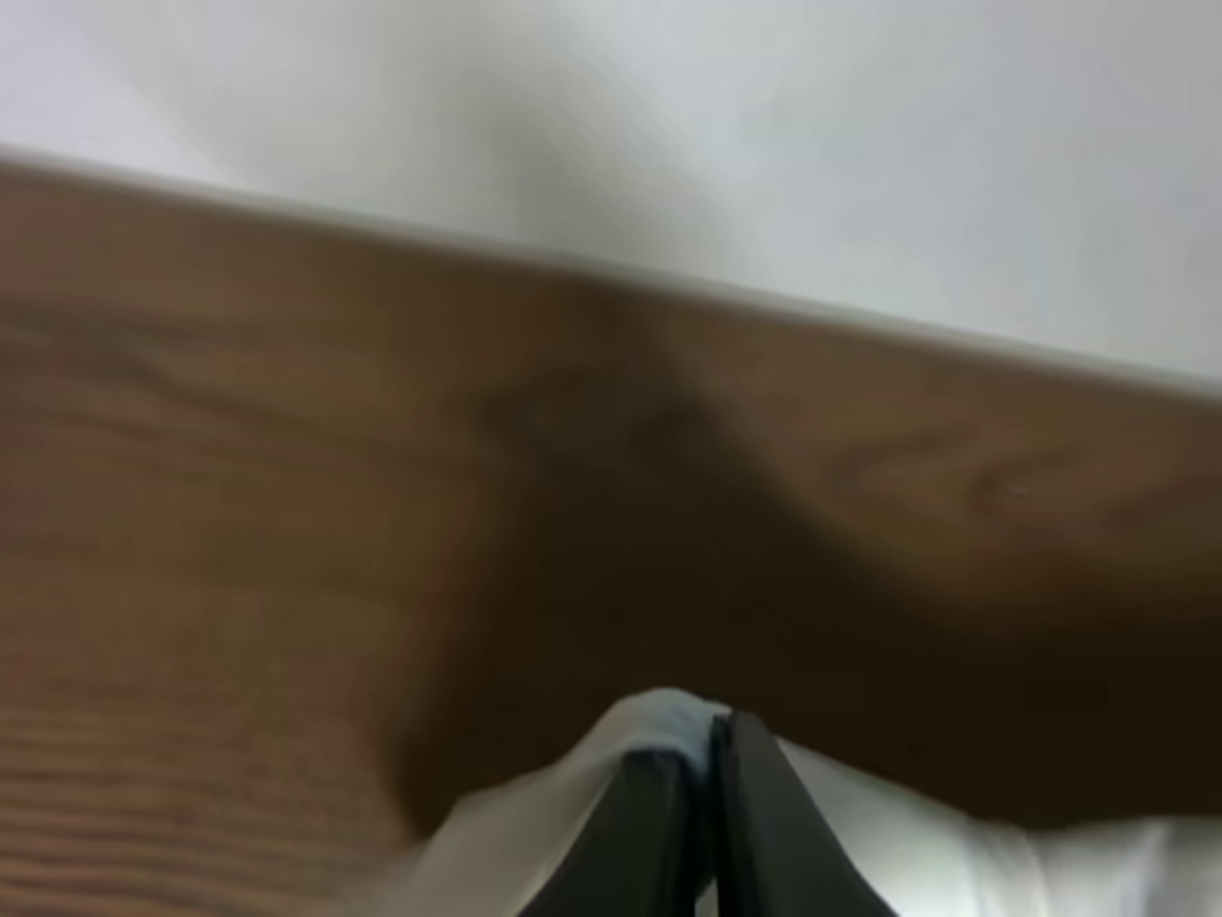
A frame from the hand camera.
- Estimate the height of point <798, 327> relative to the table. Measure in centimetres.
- About 0.0 centimeters
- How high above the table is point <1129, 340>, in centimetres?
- About 3.4 centimeters
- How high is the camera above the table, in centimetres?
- About 42.0 centimeters
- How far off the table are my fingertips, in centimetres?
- About 32.1 centimeters
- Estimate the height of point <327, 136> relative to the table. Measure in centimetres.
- About 6.5 centimeters
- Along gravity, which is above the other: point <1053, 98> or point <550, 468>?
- Point <1053, 98>
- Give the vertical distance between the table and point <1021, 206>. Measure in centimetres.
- About 12.2 centimeters
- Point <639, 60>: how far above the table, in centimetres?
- About 15.2 centimeters
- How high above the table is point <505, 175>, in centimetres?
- About 6.3 centimeters
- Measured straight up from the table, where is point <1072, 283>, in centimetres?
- About 7.5 centimeters
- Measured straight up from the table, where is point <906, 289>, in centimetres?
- About 3.8 centimeters
